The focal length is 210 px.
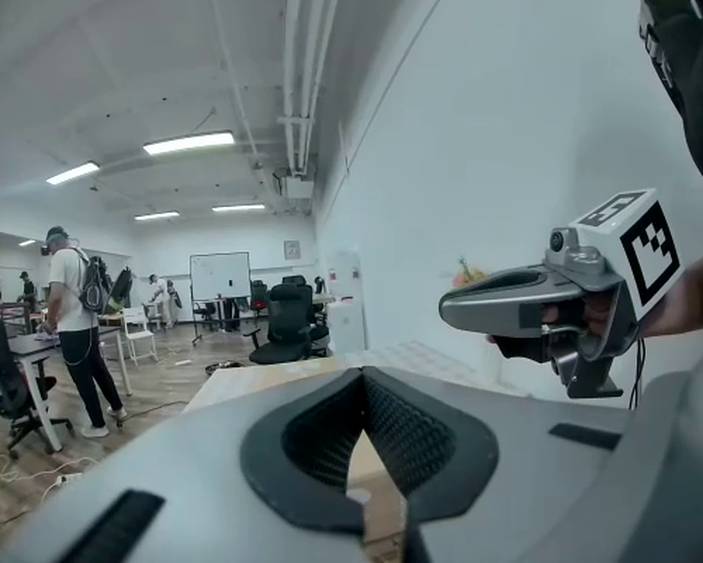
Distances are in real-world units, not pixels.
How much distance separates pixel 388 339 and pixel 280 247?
4.33m

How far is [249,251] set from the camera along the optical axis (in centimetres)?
480.3

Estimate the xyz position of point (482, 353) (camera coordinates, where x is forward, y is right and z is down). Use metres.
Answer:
(0.517, 0.360, 0.204)

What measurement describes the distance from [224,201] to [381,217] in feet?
15.48

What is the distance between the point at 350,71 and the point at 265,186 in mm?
3515

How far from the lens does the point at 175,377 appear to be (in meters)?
2.13

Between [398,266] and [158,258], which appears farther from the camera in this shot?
[158,258]

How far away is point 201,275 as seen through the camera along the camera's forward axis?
3.69 metres

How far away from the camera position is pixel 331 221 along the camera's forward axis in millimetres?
3142

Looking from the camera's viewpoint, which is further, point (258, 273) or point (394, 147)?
point (258, 273)

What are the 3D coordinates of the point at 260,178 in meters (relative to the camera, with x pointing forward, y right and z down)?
(3.953, -1.918, -2.153)

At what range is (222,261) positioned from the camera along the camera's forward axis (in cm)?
383.7

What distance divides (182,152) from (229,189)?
1601mm

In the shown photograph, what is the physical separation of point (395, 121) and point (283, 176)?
3015 mm

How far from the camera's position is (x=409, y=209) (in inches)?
38.05

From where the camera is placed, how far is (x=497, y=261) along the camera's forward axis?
52.6cm

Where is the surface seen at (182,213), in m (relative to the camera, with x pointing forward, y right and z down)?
(4.259, -4.196, -1.620)

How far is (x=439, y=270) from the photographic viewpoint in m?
0.80

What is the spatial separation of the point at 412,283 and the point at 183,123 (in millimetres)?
3774

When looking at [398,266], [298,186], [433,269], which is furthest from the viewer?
[298,186]

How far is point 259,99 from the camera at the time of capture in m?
2.11

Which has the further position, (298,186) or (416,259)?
(298,186)

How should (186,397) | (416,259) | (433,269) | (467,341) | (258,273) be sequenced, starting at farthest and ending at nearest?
(258,273), (186,397), (416,259), (433,269), (467,341)
